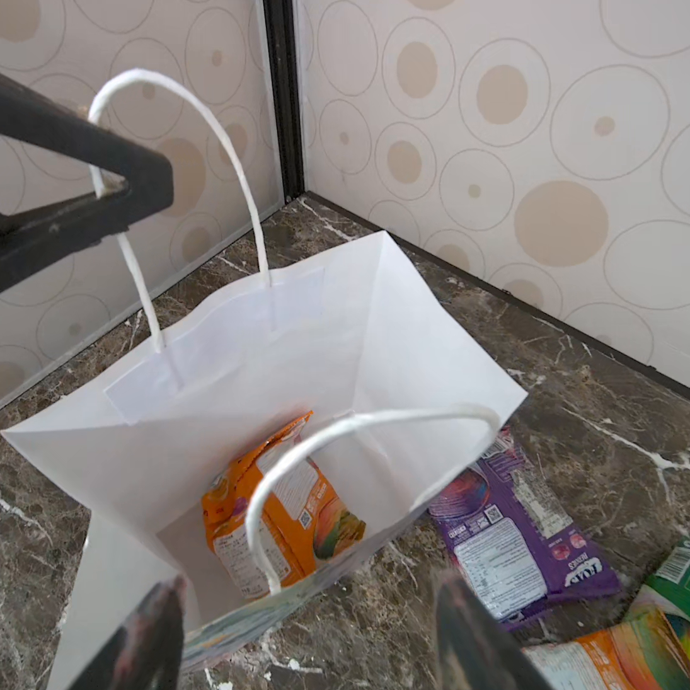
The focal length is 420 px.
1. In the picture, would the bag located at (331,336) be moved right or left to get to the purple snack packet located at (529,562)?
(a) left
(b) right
b
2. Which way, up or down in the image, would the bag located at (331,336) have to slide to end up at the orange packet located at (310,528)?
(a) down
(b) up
a
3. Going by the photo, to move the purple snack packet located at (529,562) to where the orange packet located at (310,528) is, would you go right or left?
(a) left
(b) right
a
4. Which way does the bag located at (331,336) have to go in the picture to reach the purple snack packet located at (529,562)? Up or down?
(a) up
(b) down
b
